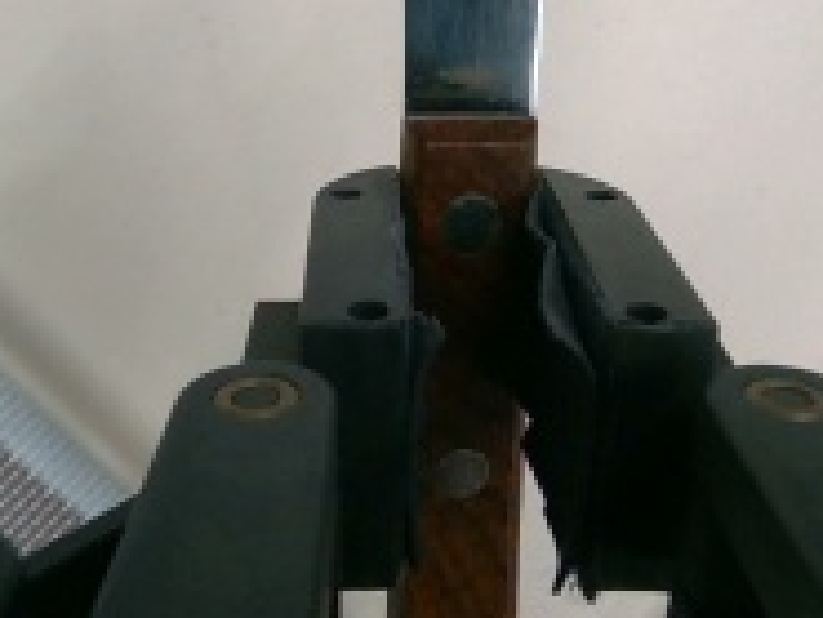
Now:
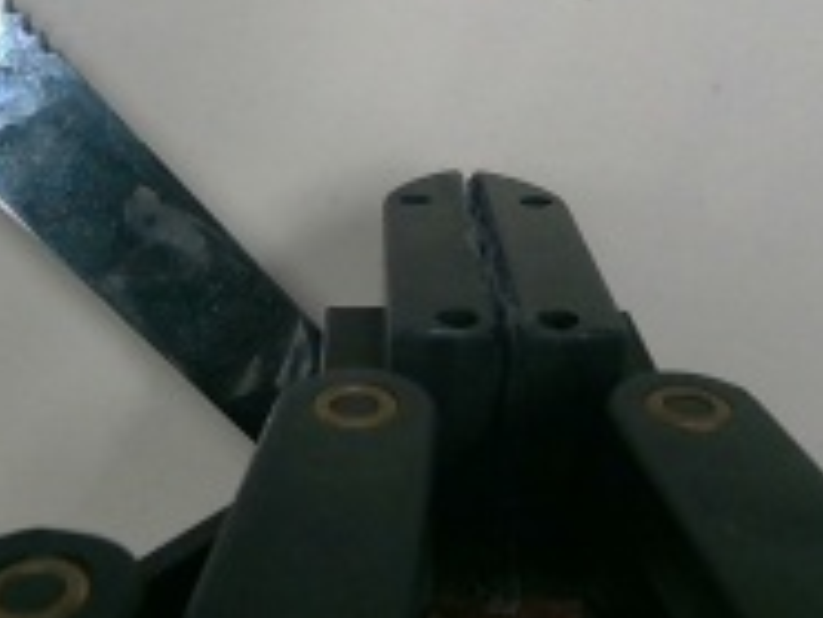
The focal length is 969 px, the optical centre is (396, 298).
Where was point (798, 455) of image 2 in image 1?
on the gripper
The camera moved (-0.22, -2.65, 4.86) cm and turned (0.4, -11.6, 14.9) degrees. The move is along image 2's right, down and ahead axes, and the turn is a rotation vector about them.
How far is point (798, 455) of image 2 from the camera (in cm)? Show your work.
In image 1: it moves with the camera, so can't triangulate
Estimated depth: about 7.0 cm
